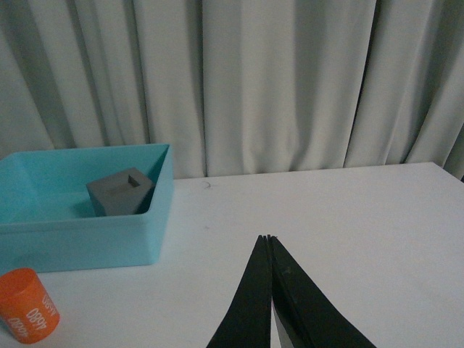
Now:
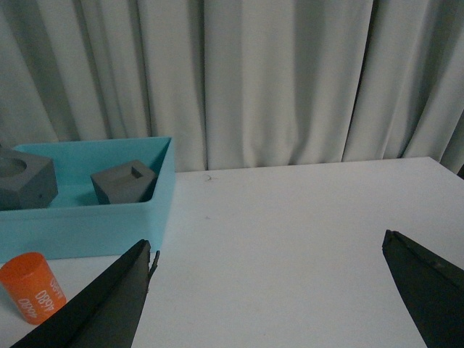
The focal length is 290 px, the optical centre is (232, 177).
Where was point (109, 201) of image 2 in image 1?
[104, 212]
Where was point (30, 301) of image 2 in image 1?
[21, 320]
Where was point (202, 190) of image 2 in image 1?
[201, 198]
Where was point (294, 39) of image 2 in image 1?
[295, 43]
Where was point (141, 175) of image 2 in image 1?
[138, 183]
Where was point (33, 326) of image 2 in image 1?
[24, 345]
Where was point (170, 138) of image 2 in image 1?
[167, 144]
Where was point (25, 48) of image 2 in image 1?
[19, 54]
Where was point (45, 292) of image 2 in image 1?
[37, 310]
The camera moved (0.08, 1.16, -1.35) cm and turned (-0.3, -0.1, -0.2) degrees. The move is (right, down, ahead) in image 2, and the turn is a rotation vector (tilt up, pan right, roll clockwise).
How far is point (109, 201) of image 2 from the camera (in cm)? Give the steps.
In image 1: (104, 212)
Lens distortion: small
With the camera's turn undone = (104, 212) rotated by (0.3, 0.1, 0.2) degrees = (105, 210)
Shift in y = 210 - 201 = 9 px, too small to triangulate
Estimated depth ≈ 46.0 cm
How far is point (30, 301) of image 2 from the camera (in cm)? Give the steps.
In image 1: (21, 320)
Lens distortion: small
With the camera's turn undone = (21, 320) rotated by (0.3, 0.1, 0.2) degrees = (22, 317)
Shift in y = 317 - 301 = 16 px
Pixels from centre = 317 - 177 = 140 px
Depth = (focal length * move down - pixels from centre * move ahead) / shift = (290 * 1.16 - 140 * (-1.35)) / 16 = (336.4 - (-189)) / 16 = 525.4 / 16 = 32.8 cm
